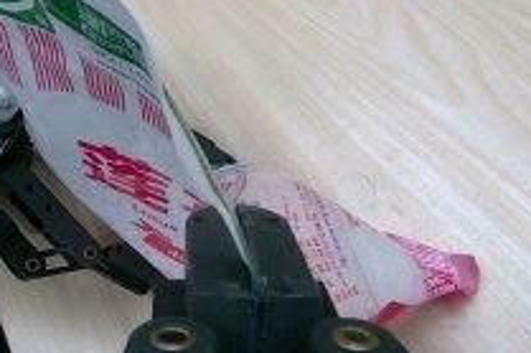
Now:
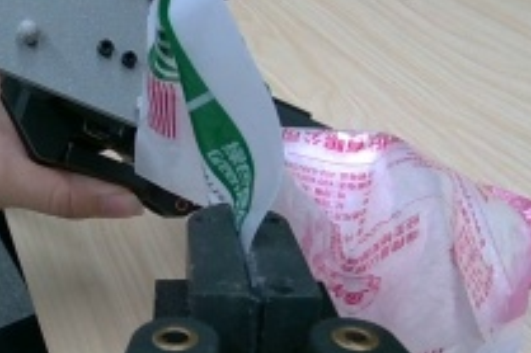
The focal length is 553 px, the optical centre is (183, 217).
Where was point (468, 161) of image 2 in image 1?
[512, 49]
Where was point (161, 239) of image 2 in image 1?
hidden
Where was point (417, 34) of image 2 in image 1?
out of view
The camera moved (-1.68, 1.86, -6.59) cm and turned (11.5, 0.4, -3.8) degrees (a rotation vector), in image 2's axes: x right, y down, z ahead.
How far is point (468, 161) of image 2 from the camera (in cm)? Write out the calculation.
Match in image 1: (512, 49)
Lens distortion: small
Without the rotation = (512, 49) rotated by (-11.5, -0.4, 3.8) degrees = (502, 186)
Parallax in x = 502 - 468 = 34 px
Pixels from centre = 502 - 183 = 319 px
Depth = (focal length * move right - pixels from centre * move ahead) / parallax = (553 * (-1.68) - 319 * (-6.59)) / 34 = (-929.04 - (-2102.21)) / 34 = 1173.17 / 34 = 34.5 cm
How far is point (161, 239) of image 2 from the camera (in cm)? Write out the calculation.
Match in image 1: hidden, so can't triangulate
Depth by eye: about 34.6 cm
